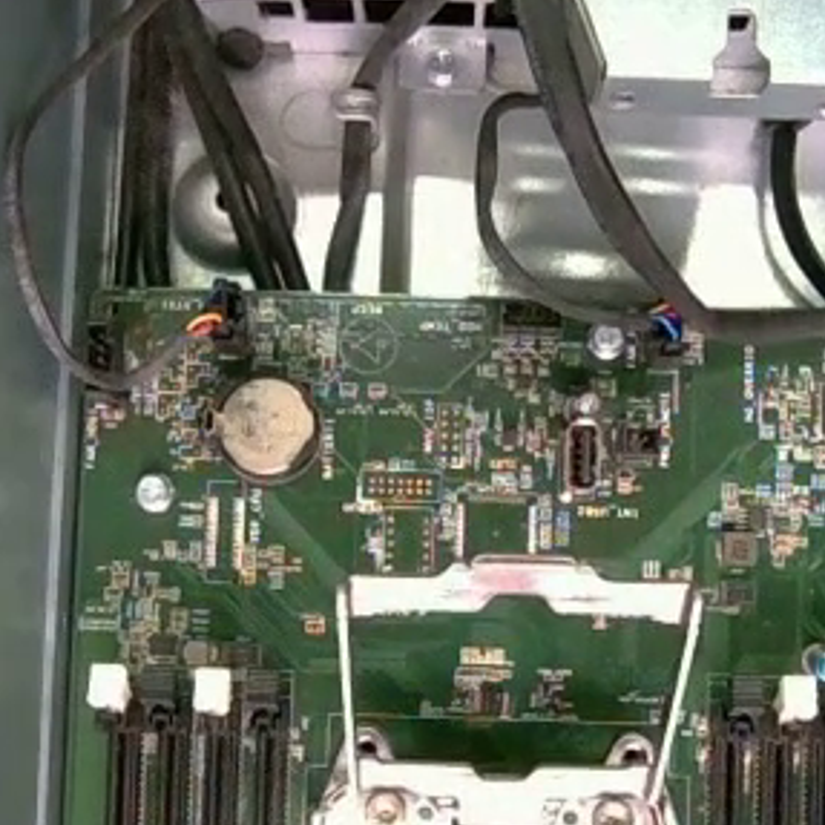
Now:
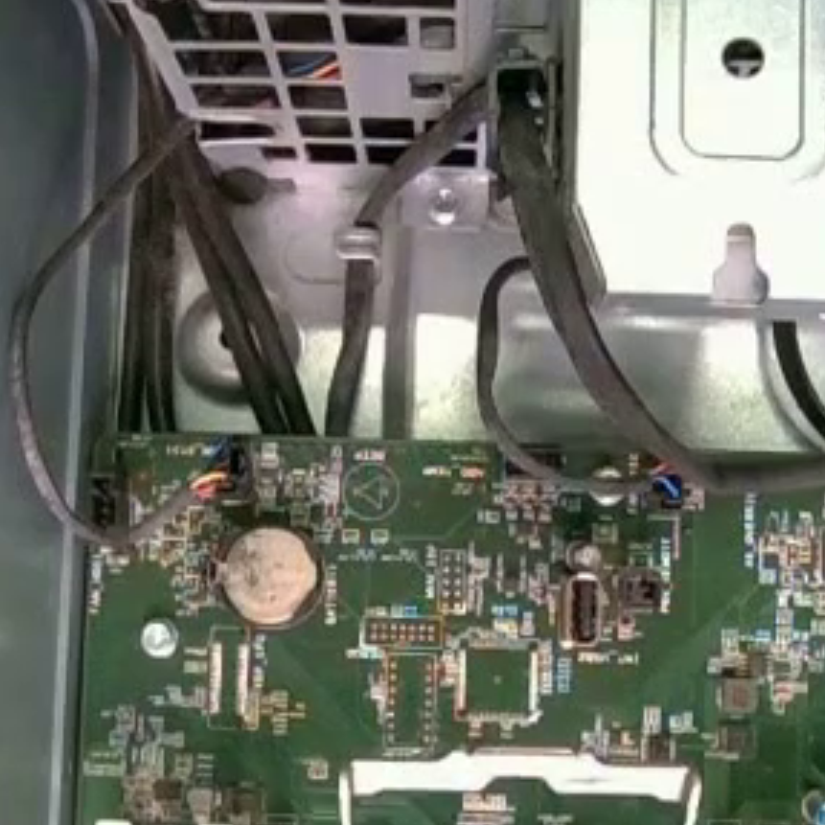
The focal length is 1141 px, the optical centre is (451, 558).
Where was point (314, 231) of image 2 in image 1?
[311, 97]
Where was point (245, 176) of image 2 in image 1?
[242, 38]
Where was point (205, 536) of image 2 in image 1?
[201, 390]
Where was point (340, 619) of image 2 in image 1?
[337, 473]
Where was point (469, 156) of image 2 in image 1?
[468, 11]
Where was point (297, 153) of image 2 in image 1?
[294, 10]
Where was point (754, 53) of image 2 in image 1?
out of view
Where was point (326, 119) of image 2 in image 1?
out of view
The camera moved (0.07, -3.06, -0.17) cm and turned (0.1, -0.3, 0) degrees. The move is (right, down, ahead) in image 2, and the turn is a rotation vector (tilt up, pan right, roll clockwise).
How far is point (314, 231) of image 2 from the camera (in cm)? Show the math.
Match in image 1: (311, 97)
Lens distortion: small
Without the rotation = (311, 97) rotated by (-0.1, 0.3, 0) degrees = (317, 100)
Parallax in y = 100 - 231 = -131 px
Pixels from centre = 100 - 558 = -458 px
Depth = (focal length * move down - pixels from centre * move ahead) / parallax = (1141 * (-3.06) - (-458) * (-0.17)) / (-131) = (-3491.46 - 77.86) / (-131) = -3569.32 / (-131) = 27.2 cm
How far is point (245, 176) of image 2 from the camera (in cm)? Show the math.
Match in image 1: (242, 38)
Lens distortion: small
Without the rotation = (242, 38) rotated by (-0.1, 0.3, 0) degrees = (248, 41)
Parallax in y = 41 - 176 = -135 px
Pixels from centre = 41 - 558 = -517 px
Depth = (focal length * move down - pixels from centre * move ahead) / parallax = (1141 * (-3.06) - (-517) * (-0.17)) / (-135) = (-3491.46 - 87.89) / (-135) = -3579.35 / (-135) = 26.5 cm
